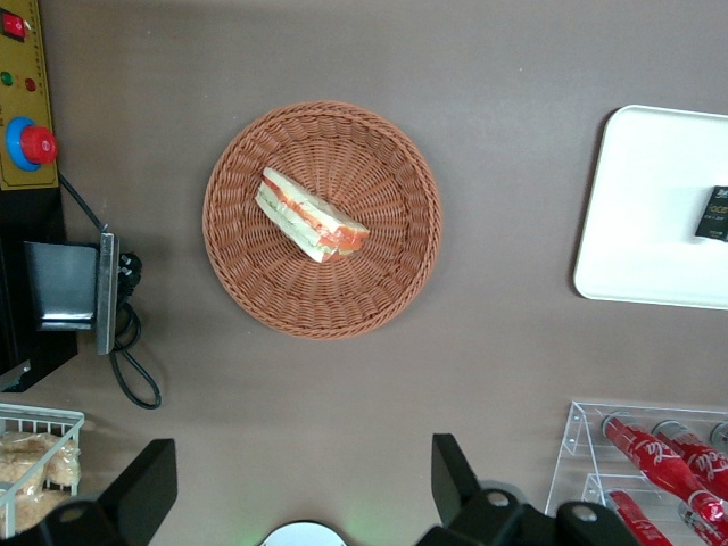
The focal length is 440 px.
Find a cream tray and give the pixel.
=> <644, 226>
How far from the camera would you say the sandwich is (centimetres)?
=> 49.2
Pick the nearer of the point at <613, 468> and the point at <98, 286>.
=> point at <98, 286>
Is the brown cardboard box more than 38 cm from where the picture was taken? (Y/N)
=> Not in the image.
